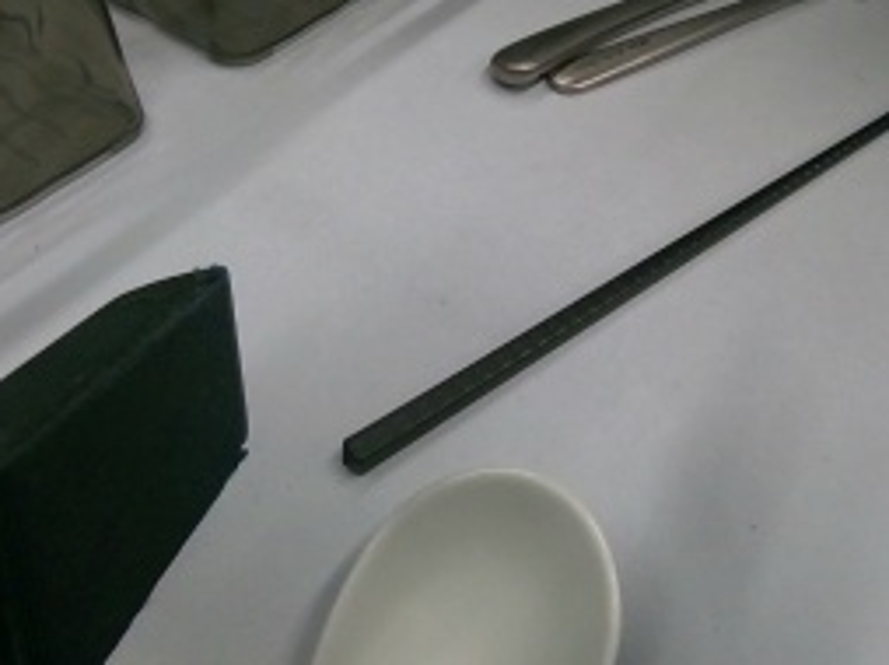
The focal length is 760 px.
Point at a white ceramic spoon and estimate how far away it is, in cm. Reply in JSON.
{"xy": [484, 586], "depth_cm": 12.4}
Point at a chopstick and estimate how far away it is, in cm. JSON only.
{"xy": [411, 421], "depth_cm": 15.0}
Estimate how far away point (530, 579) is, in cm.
12.3
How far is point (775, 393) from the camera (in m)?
0.166
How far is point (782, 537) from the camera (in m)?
0.144
